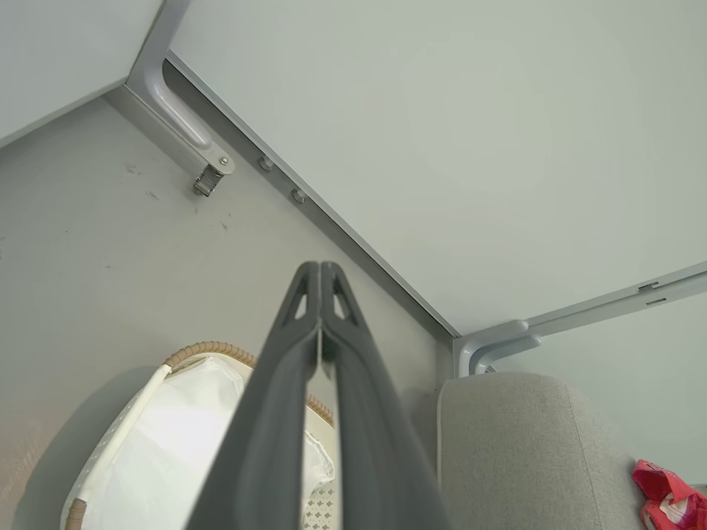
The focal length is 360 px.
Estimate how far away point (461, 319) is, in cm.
88.2
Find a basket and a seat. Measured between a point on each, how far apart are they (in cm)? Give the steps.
Basket: pixel (205, 350), depth ≈ 36.3 cm
Seat: pixel (521, 448), depth ≈ 51.6 cm
Difference in the image plane ≈ 45.7 cm
Depth difference = 51.6 - 36.3 = 15.3 cm
Distance = √(difference in the image plane² + depth difference²) = √(45.7² + 15.3²) = 48.2 cm
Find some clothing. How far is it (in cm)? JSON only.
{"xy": [692, 509], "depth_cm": 43.6}
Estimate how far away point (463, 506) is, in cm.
52.0
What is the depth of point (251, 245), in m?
0.668
